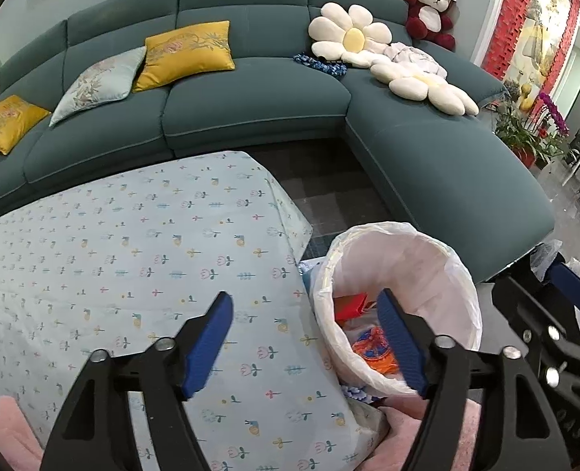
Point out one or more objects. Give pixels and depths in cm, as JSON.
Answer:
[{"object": "bin", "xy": [445, 270], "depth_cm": 33.8}, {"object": "orange wrapper", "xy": [373, 348], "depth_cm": 38.4}]

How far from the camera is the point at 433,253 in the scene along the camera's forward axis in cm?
35.9

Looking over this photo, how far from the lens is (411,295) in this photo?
0.424 meters

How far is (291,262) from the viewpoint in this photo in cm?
34.6

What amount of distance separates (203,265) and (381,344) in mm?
314

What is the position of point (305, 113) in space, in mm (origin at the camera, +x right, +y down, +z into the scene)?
(50, -436, 820)

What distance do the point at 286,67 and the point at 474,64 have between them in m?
1.181

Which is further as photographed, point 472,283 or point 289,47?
point 289,47

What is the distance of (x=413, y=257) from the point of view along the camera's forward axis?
0.392 metres

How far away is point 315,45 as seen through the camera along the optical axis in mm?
1003

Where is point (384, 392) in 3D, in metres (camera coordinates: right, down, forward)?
(0.103, 0.177, 0.227)

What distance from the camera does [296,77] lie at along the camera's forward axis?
32.25 inches

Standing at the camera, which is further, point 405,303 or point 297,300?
point 405,303

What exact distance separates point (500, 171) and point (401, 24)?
1254mm

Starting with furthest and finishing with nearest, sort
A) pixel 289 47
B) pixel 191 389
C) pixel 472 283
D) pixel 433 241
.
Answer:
pixel 289 47 > pixel 433 241 > pixel 472 283 > pixel 191 389

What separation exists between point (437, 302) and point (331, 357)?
224 millimetres

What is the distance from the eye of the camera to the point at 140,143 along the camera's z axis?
71.1 centimetres

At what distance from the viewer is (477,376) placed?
0.059 metres
